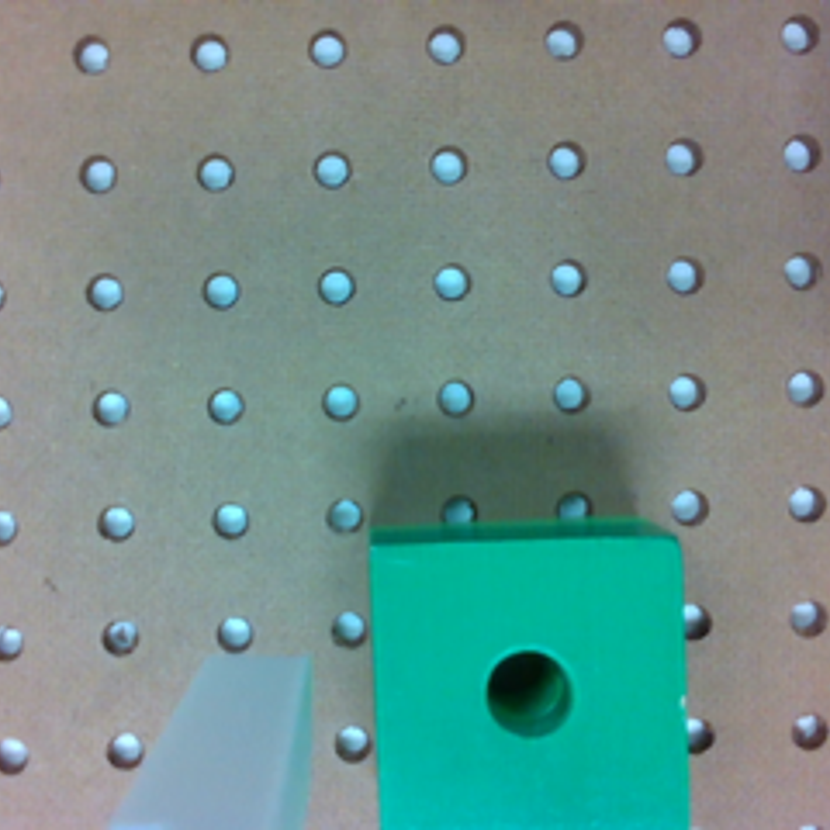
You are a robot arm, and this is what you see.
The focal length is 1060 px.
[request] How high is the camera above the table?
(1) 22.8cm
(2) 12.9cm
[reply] (1) 22.8cm
